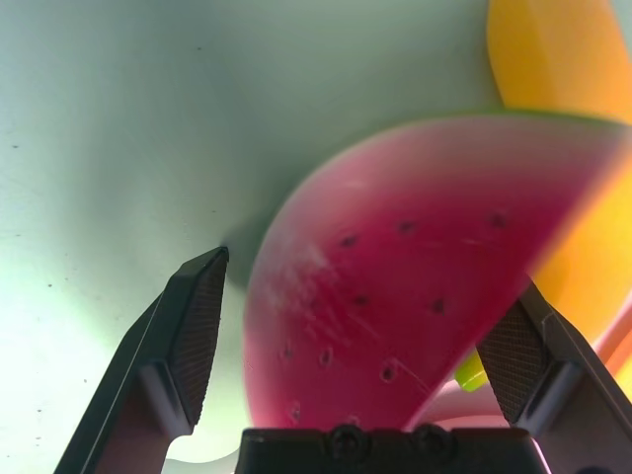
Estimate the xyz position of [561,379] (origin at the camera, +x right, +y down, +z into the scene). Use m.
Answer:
(0.051, 0.029, 0.077)

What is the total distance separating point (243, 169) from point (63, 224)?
0.168ft

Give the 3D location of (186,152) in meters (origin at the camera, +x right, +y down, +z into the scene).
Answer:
(-0.034, -0.023, 0.105)

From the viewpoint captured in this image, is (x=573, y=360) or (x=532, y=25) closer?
(x=573, y=360)

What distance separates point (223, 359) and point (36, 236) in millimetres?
70

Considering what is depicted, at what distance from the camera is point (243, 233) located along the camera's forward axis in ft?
0.394

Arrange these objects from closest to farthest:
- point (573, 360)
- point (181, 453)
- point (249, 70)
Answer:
point (573, 360) < point (249, 70) < point (181, 453)

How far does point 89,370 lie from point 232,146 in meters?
0.087

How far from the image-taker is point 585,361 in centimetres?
7.5

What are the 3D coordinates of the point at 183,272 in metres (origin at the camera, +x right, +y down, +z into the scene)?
(-0.034, 0.009, 0.103)

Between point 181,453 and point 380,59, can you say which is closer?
point 380,59

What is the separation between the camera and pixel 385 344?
94 millimetres

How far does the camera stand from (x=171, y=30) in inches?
3.57

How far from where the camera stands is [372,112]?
4.37 inches

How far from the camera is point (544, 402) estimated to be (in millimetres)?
80

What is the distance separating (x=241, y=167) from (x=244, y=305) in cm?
4.8

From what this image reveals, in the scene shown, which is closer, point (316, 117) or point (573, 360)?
point (573, 360)

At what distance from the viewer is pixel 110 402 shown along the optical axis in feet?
0.228

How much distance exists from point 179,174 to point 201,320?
4.0cm

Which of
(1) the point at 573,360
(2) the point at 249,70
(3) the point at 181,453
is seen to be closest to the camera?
(1) the point at 573,360

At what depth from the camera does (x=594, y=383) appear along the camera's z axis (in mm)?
72

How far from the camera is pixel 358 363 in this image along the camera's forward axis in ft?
0.314

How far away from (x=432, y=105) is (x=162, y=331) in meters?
0.095
